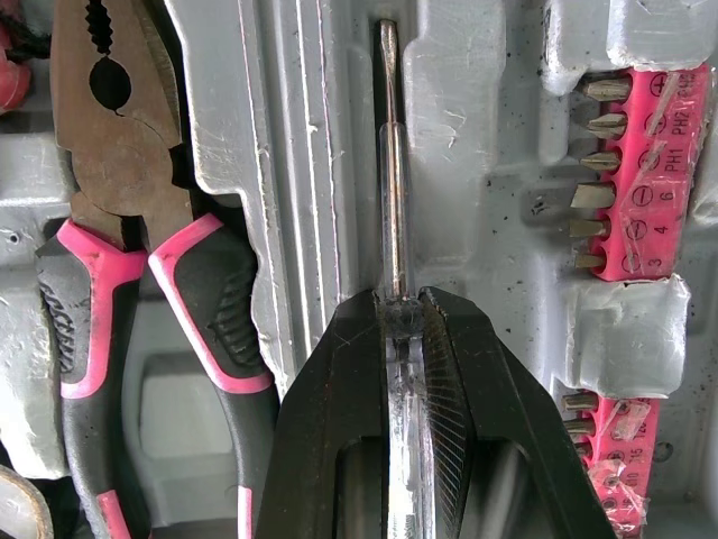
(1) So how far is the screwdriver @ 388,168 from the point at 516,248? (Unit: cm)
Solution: 4.0 cm.
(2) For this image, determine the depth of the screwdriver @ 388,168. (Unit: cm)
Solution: 9.6 cm.
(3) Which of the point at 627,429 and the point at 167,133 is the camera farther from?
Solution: The point at 627,429.
